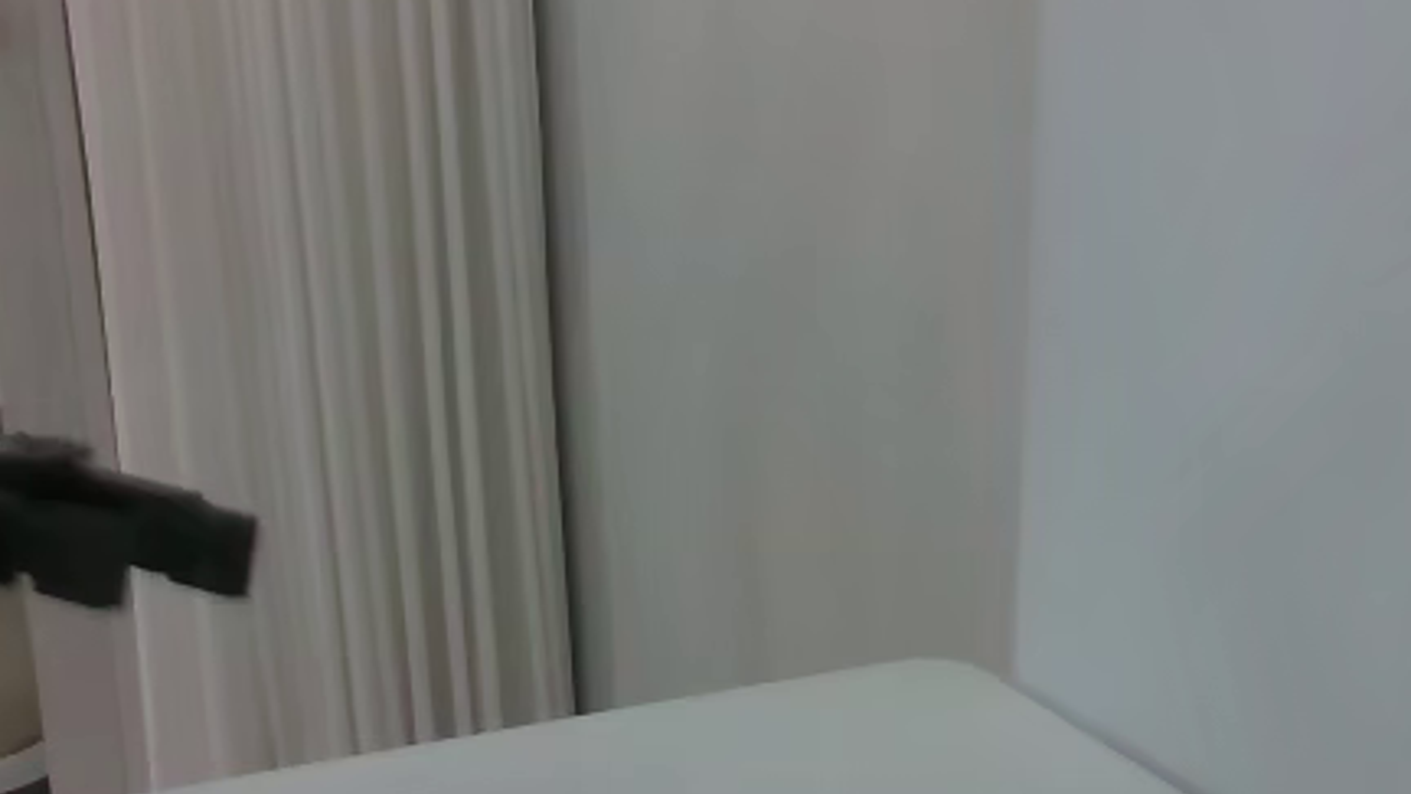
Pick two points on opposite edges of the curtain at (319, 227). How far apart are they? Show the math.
Actual span ~ 39.6 cm
Edge pixels: (99, 251), (541, 203)
Span in pixels = sqrt((541 - 99)**2 + (251 - 203)**2) = 445 px
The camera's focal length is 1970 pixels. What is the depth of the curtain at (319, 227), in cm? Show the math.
Distance from the camera = focal length * actual span / span in pixels = 1970 * 39.6 / 445 = 175.3 cm
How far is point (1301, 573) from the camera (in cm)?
70.4
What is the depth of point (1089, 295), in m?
0.81
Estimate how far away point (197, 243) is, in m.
1.68
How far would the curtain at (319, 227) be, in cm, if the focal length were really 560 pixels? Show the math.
Distance from the camera = focal length * actual span / span in pixels = 560 * 39.6 / 445 = 49.8 cm
